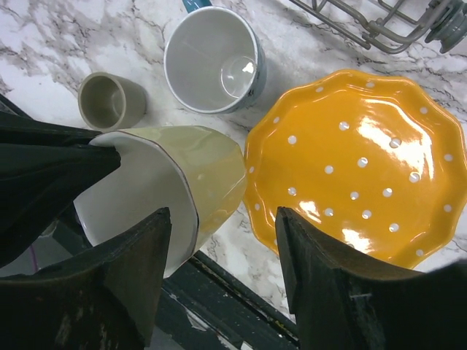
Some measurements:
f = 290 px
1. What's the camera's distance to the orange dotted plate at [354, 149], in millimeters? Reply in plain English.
The z-distance from the camera to the orange dotted plate at [354, 149] is 261 mm.
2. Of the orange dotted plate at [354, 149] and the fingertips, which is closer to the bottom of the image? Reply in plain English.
The fingertips are closer to the bottom edge than the orange dotted plate at [354, 149].
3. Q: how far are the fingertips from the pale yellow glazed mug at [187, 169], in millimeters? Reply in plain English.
The pale yellow glazed mug at [187, 169] is located 30 mm from the end effector's fingertips.
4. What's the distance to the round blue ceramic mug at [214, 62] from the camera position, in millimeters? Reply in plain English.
From the viewpoint of this photo, the round blue ceramic mug at [214, 62] is 305 mm away.
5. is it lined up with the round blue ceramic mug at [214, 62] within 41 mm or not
Yes
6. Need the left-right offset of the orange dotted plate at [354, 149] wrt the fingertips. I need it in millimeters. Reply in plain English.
Measured sideways from the fingers, the position of the orange dotted plate at [354, 149] is 115 mm right.
